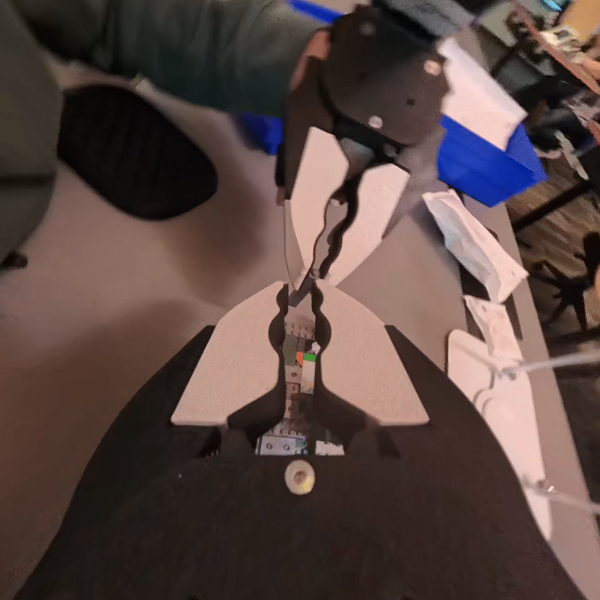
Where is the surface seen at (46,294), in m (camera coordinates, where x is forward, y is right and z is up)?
(0.208, -0.210, 0.004)

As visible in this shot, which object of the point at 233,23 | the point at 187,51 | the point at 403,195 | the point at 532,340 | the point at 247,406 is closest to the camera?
the point at 247,406

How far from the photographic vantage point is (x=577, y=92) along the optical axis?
2.453m

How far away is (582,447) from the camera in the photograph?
145.9cm

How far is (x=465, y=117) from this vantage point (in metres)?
0.562

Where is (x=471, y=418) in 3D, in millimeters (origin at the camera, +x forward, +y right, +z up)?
(64, 44, -30)

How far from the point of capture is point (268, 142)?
351 millimetres

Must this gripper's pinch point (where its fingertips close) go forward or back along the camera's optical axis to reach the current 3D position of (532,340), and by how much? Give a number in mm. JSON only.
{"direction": "forward", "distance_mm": 308}

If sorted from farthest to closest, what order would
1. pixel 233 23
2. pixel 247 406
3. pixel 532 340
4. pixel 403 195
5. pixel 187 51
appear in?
pixel 532 340 → pixel 187 51 → pixel 233 23 → pixel 403 195 → pixel 247 406

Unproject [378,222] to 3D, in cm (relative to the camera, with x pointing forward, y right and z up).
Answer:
(15.6, 4.8, 4.8)

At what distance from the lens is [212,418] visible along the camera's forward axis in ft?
0.209

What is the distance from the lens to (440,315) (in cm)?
38.4

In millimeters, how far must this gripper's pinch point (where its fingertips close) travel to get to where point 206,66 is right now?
235

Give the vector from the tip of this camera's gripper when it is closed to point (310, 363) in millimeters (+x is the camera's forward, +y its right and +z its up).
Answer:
(126, 11, -77)

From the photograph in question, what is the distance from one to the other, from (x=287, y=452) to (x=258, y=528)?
0.700 ft

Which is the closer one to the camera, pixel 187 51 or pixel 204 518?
pixel 204 518

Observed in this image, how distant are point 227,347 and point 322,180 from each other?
111 mm

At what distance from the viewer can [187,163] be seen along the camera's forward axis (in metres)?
0.292

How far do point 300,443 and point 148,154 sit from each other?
0.340m

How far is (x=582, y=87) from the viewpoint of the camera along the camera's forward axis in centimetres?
234.6

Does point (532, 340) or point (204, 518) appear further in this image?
point (532, 340)

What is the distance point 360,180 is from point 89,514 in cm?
16.8

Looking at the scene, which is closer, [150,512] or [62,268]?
[150,512]

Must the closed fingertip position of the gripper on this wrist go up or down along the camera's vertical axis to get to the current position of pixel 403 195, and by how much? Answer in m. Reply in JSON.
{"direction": "up", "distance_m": 0.056}

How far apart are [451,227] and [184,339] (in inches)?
17.36

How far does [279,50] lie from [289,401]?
0.290 meters

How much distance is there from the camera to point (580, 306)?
69.59 inches
